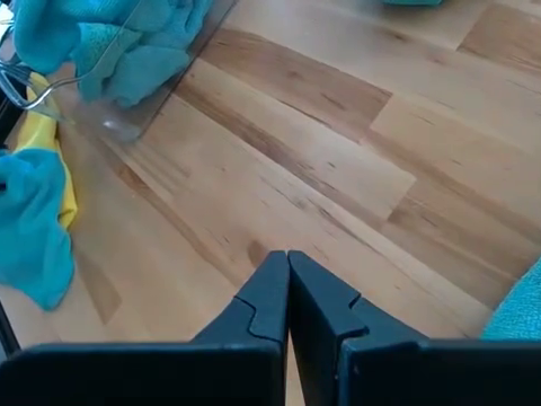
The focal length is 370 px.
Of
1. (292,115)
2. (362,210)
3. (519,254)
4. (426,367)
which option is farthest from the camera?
(292,115)

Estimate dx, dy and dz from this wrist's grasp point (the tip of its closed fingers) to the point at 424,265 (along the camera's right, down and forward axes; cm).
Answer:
(9.0, 2.0, 12.1)

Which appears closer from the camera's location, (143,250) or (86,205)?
(143,250)

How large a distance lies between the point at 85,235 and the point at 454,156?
0.35m

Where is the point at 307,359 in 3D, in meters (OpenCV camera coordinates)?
(0.008, 0.035, 0.082)

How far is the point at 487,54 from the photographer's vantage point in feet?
0.81

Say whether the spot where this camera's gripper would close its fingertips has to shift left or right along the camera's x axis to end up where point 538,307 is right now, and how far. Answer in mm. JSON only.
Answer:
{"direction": "right", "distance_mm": 122}

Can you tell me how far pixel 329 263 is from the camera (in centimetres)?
25.7

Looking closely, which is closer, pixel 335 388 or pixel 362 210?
pixel 335 388

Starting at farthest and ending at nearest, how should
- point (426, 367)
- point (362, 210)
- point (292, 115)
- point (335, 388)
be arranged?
point (292, 115) > point (362, 210) > point (335, 388) > point (426, 367)

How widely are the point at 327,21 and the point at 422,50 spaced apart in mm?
86

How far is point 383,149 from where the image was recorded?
26.0 cm

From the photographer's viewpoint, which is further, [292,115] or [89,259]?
[89,259]

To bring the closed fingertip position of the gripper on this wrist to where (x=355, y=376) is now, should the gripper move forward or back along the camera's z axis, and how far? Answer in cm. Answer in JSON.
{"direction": "back", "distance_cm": 5.5}

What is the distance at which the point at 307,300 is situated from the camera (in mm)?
79

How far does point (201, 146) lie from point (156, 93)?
97 millimetres

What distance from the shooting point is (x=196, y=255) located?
1.012ft

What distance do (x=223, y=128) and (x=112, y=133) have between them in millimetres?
153

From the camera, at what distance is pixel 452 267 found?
0.733 ft

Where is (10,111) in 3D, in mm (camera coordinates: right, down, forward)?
(-371, -131, 501)

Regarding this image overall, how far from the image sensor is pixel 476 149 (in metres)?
0.23

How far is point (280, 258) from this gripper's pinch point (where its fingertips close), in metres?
0.01

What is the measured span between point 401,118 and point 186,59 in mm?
220

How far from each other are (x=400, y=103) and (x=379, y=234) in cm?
9.5

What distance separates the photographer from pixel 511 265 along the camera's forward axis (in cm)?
21.1

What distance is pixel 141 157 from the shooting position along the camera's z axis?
0.37 metres

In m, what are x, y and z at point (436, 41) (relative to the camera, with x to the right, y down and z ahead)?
(0.118, -0.115, 0.263)
